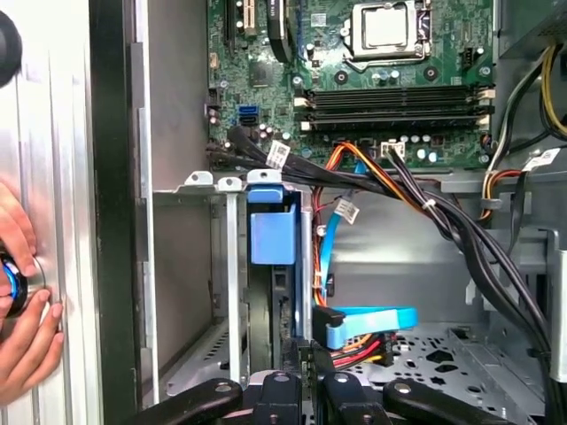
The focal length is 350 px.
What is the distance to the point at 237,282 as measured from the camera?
0.601ft

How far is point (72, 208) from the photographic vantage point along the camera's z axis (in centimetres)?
36.3

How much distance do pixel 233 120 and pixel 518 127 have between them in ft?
0.81

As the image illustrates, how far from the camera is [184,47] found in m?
0.27

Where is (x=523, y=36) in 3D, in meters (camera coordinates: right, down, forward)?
(0.180, -0.135, 0.260)

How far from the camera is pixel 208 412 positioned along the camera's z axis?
98 millimetres

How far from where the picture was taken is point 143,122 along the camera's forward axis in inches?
6.74

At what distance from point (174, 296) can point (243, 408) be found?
15.5 cm

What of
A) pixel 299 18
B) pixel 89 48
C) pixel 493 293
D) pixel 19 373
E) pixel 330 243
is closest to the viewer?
pixel 89 48

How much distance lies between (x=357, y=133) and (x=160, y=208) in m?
0.17

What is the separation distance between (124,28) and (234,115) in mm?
156

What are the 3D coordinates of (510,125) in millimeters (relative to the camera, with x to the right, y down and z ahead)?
(186, -75, 284)

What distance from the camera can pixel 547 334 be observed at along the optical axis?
187 millimetres

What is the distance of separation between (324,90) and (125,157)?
19.5 centimetres

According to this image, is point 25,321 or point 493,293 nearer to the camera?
point 493,293

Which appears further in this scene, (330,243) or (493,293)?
(330,243)

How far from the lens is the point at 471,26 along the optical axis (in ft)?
0.95

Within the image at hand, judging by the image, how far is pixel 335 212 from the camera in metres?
0.28

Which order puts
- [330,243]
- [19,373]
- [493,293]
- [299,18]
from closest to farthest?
[493,293] → [330,243] → [299,18] → [19,373]

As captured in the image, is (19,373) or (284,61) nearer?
(284,61)

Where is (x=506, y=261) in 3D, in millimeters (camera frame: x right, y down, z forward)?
(137, 28, 213)

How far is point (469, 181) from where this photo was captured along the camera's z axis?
30.0 cm

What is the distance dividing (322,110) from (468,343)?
237 mm
